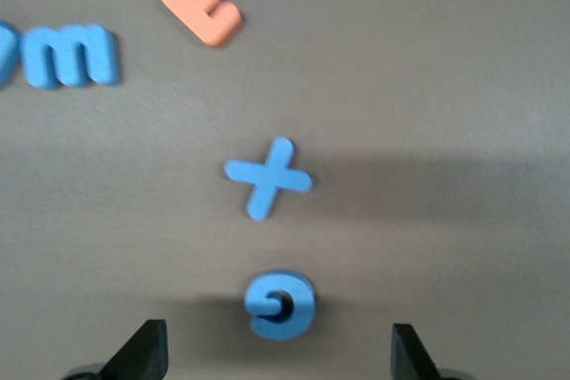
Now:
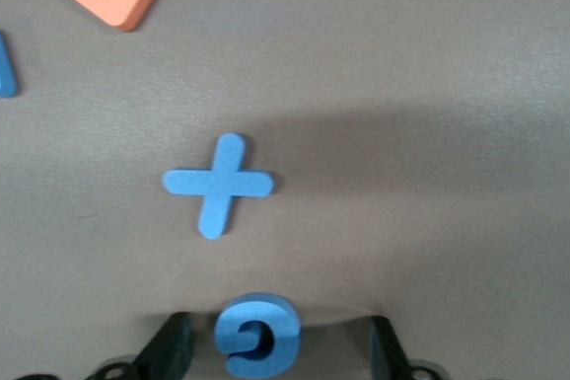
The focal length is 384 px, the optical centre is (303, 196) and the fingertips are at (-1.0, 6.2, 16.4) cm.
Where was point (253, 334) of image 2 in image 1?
[277, 302]
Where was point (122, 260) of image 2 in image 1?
[178, 228]
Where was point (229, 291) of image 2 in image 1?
[262, 265]
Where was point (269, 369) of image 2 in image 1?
[286, 332]
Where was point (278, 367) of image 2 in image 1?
[294, 331]
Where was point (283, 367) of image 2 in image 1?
[298, 332]
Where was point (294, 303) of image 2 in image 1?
[313, 282]
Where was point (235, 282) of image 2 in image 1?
[267, 258]
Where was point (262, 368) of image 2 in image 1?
[280, 330]
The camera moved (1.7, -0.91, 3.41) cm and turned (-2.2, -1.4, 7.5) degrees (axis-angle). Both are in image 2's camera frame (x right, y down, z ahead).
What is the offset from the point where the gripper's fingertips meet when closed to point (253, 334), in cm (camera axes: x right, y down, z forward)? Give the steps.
Same point in image 1: (277, 302)
Lens distortion: small
Corrected for the turn = (277, 302) rotated by (2.2, 1.4, -7.5) degrees = (300, 288)
Shift in x = 300 - 253 = 47 px
Pixels from centre = 300 - 303 = -3 px
Depth = (focal length × move right - pixels from centre × move ahead) / shift = (384 × 1.7 - (-3) × 3.41) / 47 = (652.8 - (-10.23)) / 47 = 663.03 / 47 = 14.1 cm
Right of the camera = (x - centre x) × depth / focal length = (253 - 303) × 14.1 / 384 = -1.8 cm
Down from the camera = (y - centre y) × depth / focal length = (334 - 196) × 14.1 / 384 = 5.1 cm
Offset = (right, down, depth) - fingertips = (-1.8, 5.1, 14.1) - (-1.0, 6.2, 16.4) = (-0.8, -1.1, -2.3) cm
Would the fingertips close on that exact spot? maybe
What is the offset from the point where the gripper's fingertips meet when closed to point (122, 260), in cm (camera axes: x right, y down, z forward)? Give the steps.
Same point in image 1: (178, 228)
Lens distortion: small
Corrected for the turn = (178, 228) rotated by (2.2, 1.4, -7.5) degrees = (193, 228)
Shift in x = 193 - 122 = 71 px
Pixels from centre = 193 - 303 = -110 px
Depth = (focal length × move right - pixels from centre × move ahead) / shift = (384 × 1.7 - (-110) × 3.41) / 71 = (652.8 - (-375.1)) / 71 = 1027.9 / 71 = 14.5 cm
Right of the camera = (x - centre x) × depth / focal length = (122 - 303) × 14.5 / 384 = -6.8 cm
Down from the camera = (y - centre y) × depth / focal length = (260 - 196) × 14.5 / 384 = 2.4 cm
Offset = (right, down, depth) - fingertips = (-6.8, 2.4, 14.5) - (-1.0, 6.2, 16.4) = (-5.8, -3.8, -1.9) cm
Would the fingertips close on that exact spot? no
